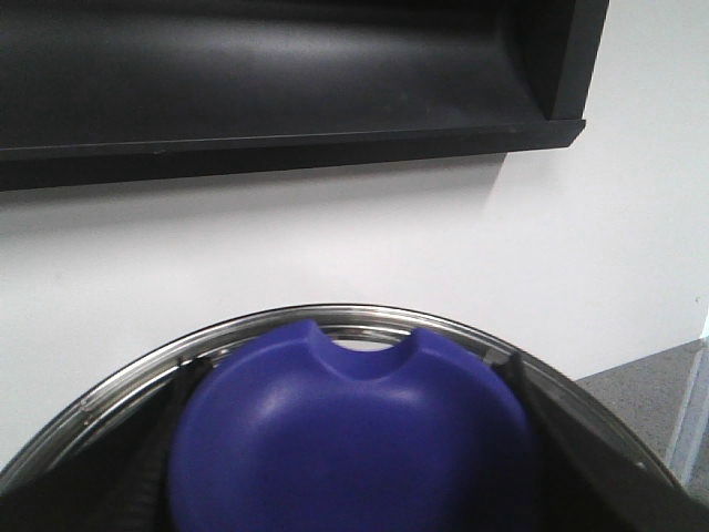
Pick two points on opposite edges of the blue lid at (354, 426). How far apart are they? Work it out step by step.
Physical span ~ 5.3 cm
Edges: (178, 426), (530, 426)
Apparent span = 530 - 178 = 352 px
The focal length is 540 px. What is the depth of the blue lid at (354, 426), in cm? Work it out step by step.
Depth = focal length * physical span / apparent span = 540 * 5.3 / 352 = 8.1 cm
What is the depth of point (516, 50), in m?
0.401
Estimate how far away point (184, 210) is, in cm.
36.4
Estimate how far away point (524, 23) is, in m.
0.394
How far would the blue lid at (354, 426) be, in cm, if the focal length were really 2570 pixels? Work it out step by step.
Depth = focal length * physical span / apparent span = 2570 * 5.3 / 352 = 38.7 cm
